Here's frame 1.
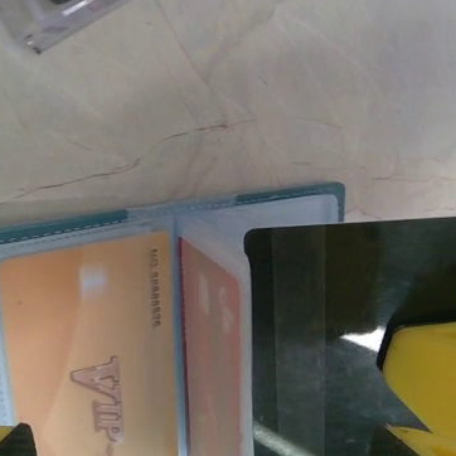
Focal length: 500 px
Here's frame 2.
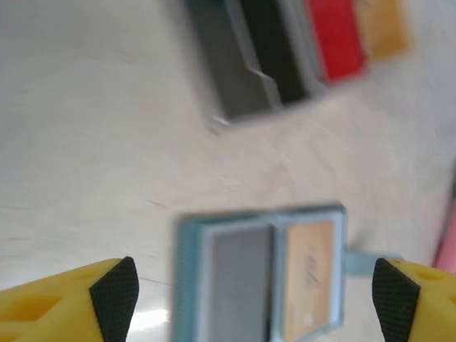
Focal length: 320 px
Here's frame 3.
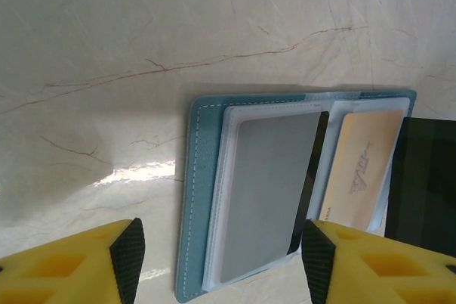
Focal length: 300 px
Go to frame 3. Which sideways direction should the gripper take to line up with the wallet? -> right
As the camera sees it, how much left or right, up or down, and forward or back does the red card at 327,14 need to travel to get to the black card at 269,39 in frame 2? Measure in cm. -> 3.3cm left; 2.0cm down; 1.6cm back
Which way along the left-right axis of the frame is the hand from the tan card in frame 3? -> left
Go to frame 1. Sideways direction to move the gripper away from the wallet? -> right
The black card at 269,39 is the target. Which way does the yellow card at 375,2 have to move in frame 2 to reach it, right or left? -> left
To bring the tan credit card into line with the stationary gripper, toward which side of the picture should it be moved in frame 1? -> right
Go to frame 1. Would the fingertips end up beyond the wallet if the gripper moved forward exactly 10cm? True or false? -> true
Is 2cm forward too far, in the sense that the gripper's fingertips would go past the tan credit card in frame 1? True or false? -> false
